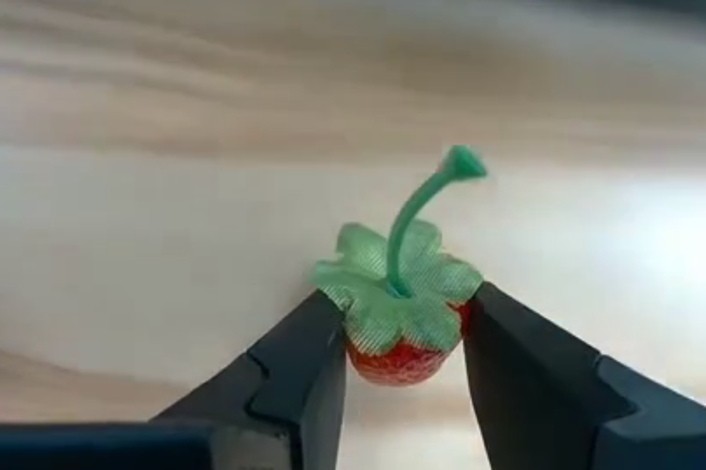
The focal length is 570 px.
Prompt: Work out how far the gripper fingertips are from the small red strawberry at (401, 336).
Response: The small red strawberry at (401, 336) sits 0.8 centimetres from the gripper's fingertips.

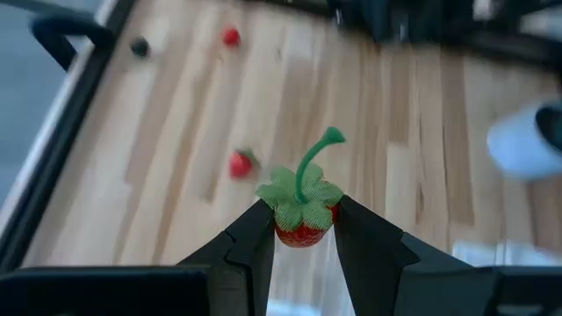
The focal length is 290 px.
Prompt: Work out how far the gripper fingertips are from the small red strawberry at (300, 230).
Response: The small red strawberry at (300, 230) sits 1.0 centimetres from the gripper's fingertips.

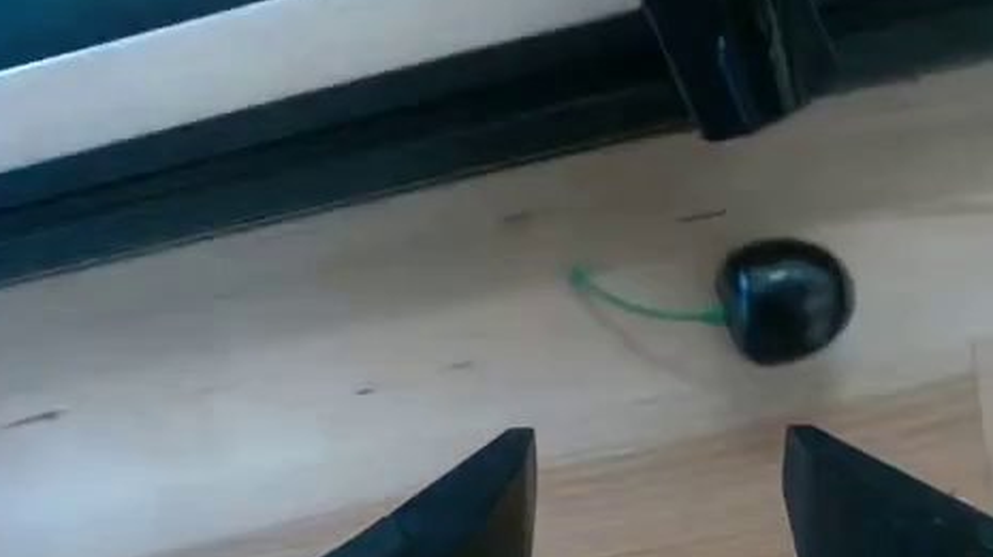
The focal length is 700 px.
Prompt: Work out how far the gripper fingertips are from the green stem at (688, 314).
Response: The green stem at (688, 314) sits 4.5 centimetres from the gripper's fingertips.

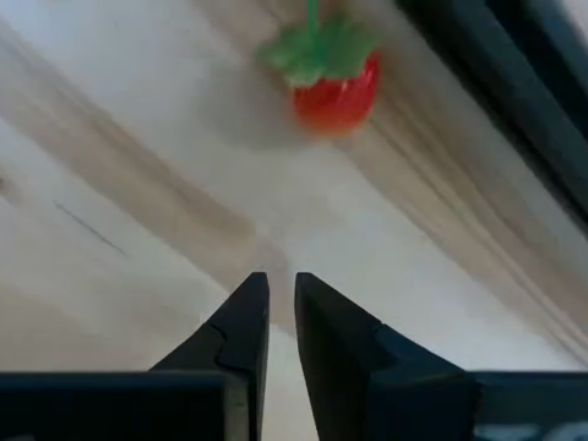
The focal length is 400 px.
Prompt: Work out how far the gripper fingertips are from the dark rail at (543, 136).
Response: The dark rail at (543, 136) sits 8.7 centimetres from the gripper's fingertips.

